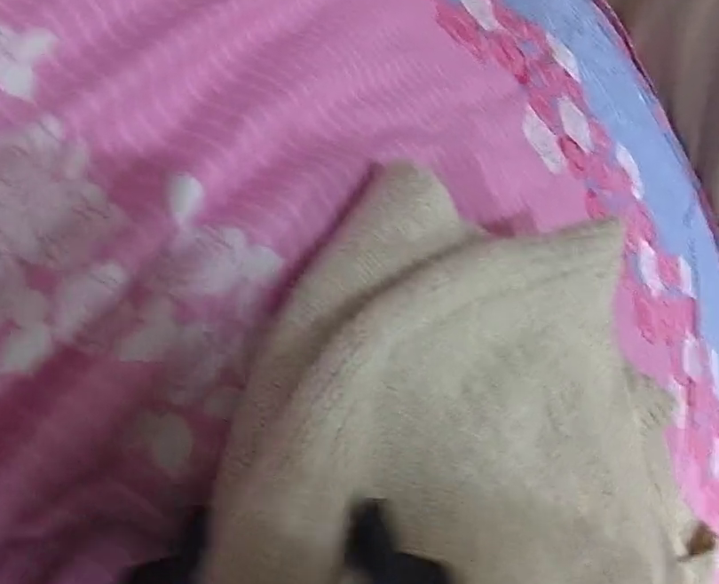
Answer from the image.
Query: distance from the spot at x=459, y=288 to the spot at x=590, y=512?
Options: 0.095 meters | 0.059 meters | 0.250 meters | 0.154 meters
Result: 0.095 meters
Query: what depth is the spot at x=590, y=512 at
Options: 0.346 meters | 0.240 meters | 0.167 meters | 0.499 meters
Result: 0.167 meters
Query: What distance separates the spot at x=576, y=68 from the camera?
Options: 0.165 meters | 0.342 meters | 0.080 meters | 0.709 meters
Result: 0.342 meters
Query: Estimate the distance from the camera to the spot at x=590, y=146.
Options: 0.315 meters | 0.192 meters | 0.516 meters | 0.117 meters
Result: 0.315 meters
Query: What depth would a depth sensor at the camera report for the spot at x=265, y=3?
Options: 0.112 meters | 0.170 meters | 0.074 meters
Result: 0.170 meters
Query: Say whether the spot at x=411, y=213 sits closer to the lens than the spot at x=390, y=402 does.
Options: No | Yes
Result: No
